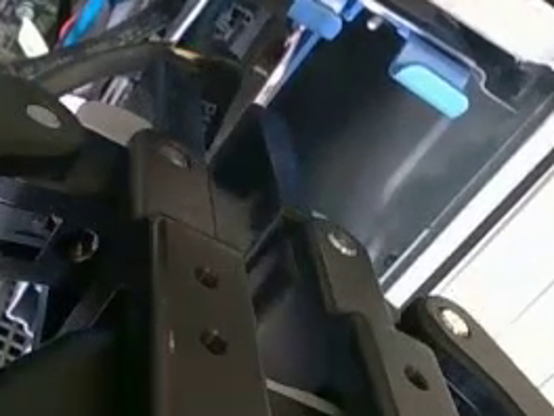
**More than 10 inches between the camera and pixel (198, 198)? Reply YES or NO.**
NO

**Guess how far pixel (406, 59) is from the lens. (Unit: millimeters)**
167 millimeters

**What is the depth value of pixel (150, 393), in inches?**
3.0 inches

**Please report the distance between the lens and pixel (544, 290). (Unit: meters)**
0.408 meters

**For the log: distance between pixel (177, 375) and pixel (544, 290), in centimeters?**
35.6 centimeters

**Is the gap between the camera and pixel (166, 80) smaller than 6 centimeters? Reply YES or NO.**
NO

